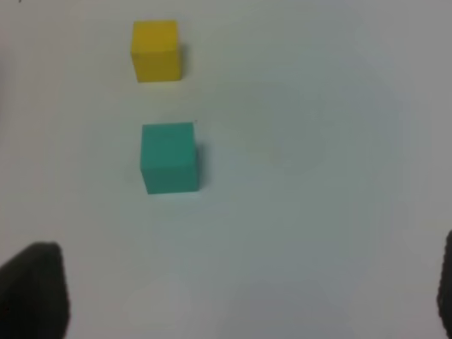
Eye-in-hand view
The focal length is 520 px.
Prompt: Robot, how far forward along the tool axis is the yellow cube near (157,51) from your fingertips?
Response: 34.3 centimetres

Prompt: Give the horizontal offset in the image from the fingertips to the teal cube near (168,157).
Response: 4.0 centimetres left

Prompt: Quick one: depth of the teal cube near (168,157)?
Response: 37.3 centimetres

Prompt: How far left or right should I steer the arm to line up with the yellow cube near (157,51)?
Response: 5.6 centimetres left

